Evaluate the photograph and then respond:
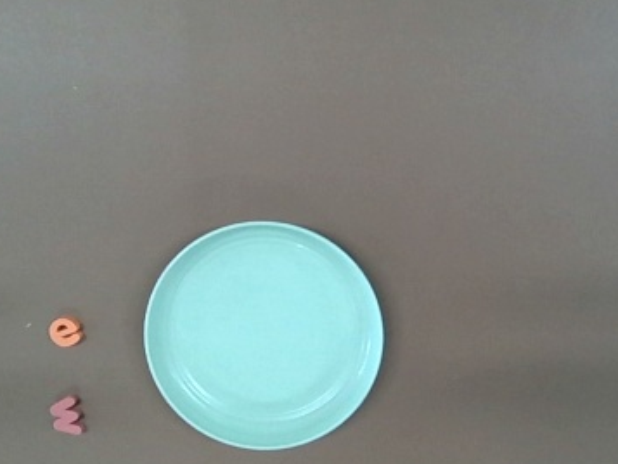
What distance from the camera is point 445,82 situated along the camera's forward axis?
54.1cm

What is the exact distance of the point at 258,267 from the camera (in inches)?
22.16

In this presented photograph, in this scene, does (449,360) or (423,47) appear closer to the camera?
(423,47)

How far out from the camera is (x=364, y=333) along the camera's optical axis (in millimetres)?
562

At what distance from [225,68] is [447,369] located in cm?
31.4

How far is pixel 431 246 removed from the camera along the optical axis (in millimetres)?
561

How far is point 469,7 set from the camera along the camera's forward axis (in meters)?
0.532

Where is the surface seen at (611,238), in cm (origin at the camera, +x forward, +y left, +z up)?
(55.7, -25.3, -0.5)

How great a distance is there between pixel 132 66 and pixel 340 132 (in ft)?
0.574

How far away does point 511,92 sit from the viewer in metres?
0.541

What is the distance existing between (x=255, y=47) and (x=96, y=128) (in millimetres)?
146

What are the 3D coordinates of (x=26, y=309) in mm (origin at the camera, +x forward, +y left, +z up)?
(580, 245, -67)

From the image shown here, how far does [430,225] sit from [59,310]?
326 millimetres

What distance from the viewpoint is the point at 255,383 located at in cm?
58.0

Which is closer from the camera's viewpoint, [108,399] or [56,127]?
[56,127]

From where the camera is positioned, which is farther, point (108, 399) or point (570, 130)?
point (108, 399)

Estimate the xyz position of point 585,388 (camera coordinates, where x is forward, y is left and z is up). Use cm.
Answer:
(57.7, -24.3, -13.7)

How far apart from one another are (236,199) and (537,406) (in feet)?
1.044

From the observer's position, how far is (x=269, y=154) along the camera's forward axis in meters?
0.553

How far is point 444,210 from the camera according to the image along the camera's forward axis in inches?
21.91

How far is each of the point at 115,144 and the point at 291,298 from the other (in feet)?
0.635
